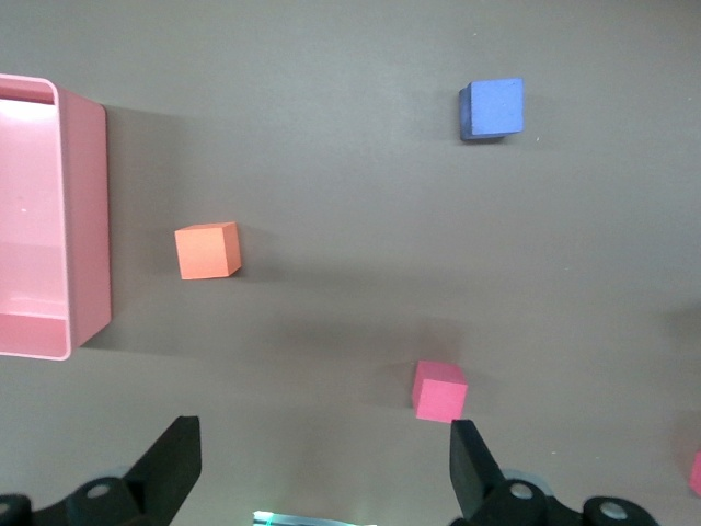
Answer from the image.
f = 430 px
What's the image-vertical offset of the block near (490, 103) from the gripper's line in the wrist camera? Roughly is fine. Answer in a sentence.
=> Offset is 22 cm up.
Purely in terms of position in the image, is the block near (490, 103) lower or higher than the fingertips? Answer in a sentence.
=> In the image, the block near (490, 103) appears higher than the fingertips.
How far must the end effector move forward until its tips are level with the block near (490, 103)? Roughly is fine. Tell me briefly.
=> About 34 cm along the axis.
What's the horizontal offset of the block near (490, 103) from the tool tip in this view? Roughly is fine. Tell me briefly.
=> Probably 16 cm right.
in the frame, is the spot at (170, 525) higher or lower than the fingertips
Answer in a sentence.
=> The spot at (170, 525) is lower in the frame.
